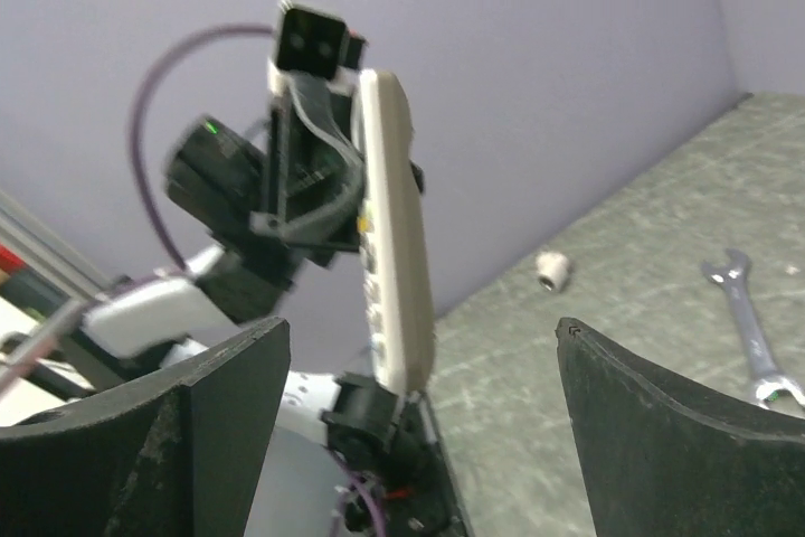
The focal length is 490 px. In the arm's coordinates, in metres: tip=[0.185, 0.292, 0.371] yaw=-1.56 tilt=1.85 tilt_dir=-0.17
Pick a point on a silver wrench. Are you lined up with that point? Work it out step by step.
Silver wrench: pixel (774, 383)
Spot straight below the gripper: below the image
Offset right in the image ~ 0.141 m
Offset up in the image ~ 0.197 m
Image right, in the arm's axes = (cos(yaw), sin(yaw)) = (cos(-1.56), sin(-1.56)) = (0.011, -1.000)
Image up, in the arm's axes = (-sin(yaw), cos(yaw)) = (1.000, 0.011)
Move = offset right * image right + offset up * image up = 0.141 * (0.011, -1.000) + 0.197 * (1.000, 0.011) = (0.199, -0.139) m
Goal = tip + move = (0.185, 0.292) + (0.199, -0.139) = (0.384, 0.153) m
Length of the move = sqrt(0.199**2 + (-0.139)**2) = 0.243 m
Lined up (within 0.02 m)? 0.243 >= 0.02, so no
